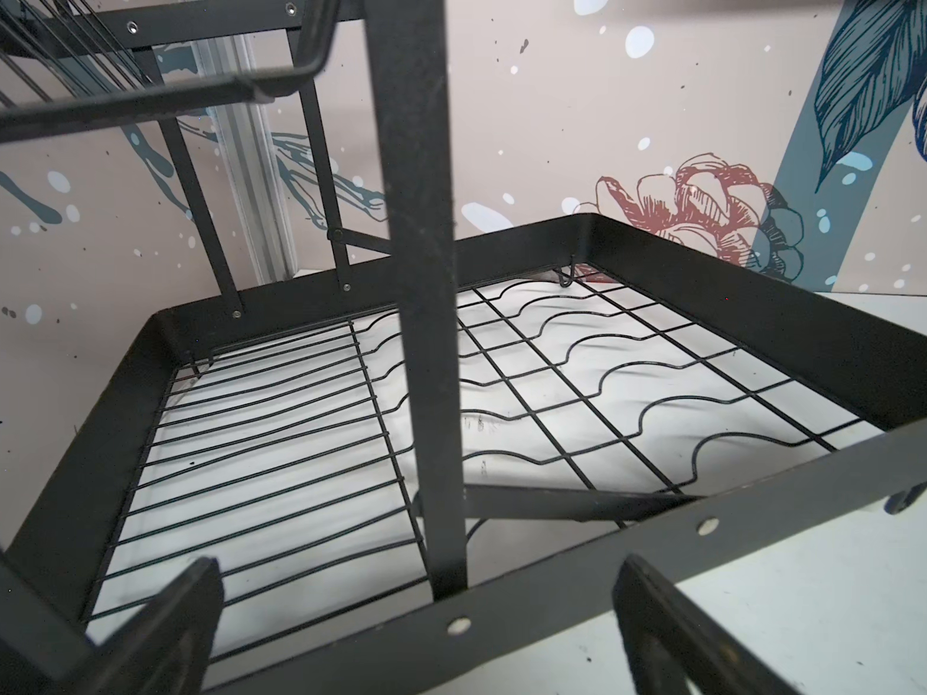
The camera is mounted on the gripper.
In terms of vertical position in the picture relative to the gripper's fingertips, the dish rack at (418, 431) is further up.
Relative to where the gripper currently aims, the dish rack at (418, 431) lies 0.1 in right and 1.1 in up.
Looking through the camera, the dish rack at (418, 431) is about 3.7 in away.
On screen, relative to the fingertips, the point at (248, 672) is lower.
